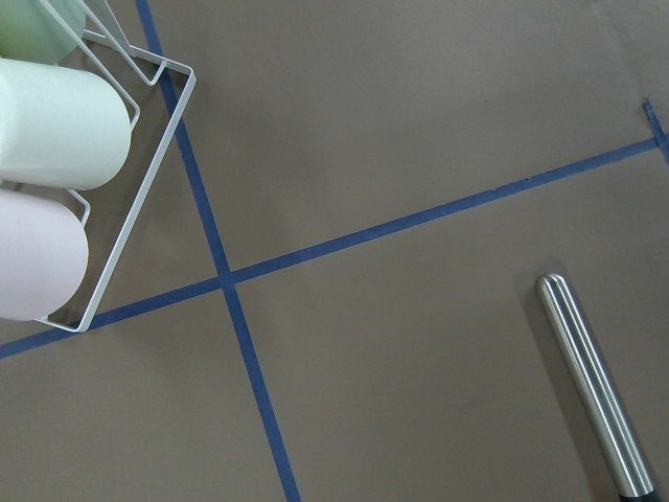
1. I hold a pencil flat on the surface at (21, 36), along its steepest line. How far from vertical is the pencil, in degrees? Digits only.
17
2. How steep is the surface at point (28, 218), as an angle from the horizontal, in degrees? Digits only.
74
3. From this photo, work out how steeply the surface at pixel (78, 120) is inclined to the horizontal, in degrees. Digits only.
66
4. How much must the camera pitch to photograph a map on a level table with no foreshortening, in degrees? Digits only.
11
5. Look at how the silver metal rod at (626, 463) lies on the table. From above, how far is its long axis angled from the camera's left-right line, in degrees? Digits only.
70
